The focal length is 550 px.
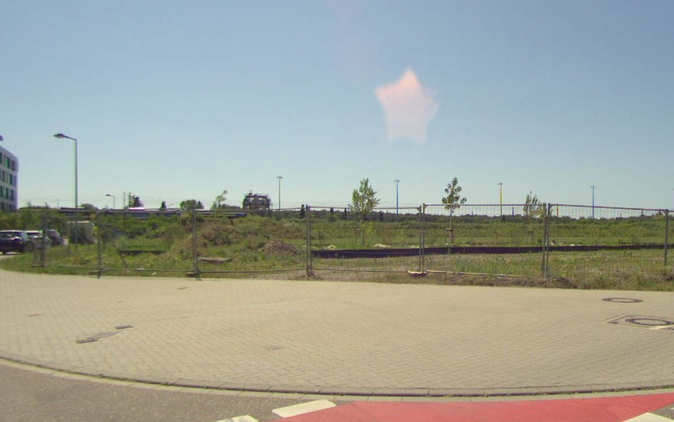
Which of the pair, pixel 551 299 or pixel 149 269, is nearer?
pixel 551 299

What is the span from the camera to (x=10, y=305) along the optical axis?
40.0 feet

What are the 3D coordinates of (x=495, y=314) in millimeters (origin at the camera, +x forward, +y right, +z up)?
(8507, 2523, -1580)

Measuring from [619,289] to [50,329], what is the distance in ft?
35.6

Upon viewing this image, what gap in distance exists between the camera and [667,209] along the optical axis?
537 inches

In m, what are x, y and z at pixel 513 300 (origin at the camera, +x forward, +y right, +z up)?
(10.06, 3.33, -1.63)

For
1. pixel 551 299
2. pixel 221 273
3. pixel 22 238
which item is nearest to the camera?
pixel 551 299

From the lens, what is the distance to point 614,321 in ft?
24.8

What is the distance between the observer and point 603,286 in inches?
484

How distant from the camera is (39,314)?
10825 mm

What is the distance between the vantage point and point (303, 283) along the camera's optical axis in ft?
45.8

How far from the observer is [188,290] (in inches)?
535

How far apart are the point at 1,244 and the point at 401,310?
108 ft

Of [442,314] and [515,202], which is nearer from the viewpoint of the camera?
[442,314]

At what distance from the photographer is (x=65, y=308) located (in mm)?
11399

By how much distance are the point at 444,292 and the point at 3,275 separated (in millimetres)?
14126

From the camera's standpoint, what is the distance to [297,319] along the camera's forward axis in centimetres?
878

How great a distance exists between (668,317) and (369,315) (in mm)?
4609

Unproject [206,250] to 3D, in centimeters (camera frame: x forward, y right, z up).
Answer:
(2330, -522, -155)

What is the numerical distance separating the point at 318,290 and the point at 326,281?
1.77 m

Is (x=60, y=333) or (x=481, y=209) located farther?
(x=481, y=209)

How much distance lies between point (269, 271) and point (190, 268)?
2.39 m

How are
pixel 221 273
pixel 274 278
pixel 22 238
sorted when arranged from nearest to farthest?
pixel 274 278
pixel 221 273
pixel 22 238
